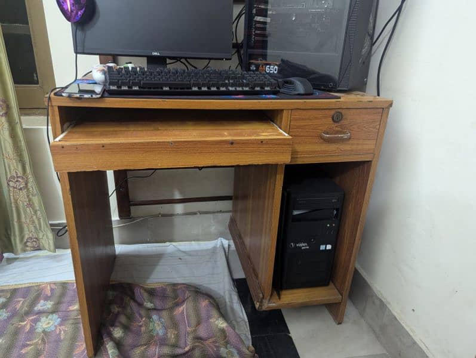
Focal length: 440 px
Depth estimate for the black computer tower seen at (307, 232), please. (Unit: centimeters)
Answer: 139.3
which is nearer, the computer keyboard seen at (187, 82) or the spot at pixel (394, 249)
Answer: computer keyboard seen at (187, 82)
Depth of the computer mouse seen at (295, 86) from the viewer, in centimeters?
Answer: 122.8
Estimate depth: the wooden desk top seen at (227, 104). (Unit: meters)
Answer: 1.137
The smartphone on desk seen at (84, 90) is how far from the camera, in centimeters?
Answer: 106.6
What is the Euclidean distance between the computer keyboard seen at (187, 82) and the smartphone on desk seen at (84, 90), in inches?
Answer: 10.2
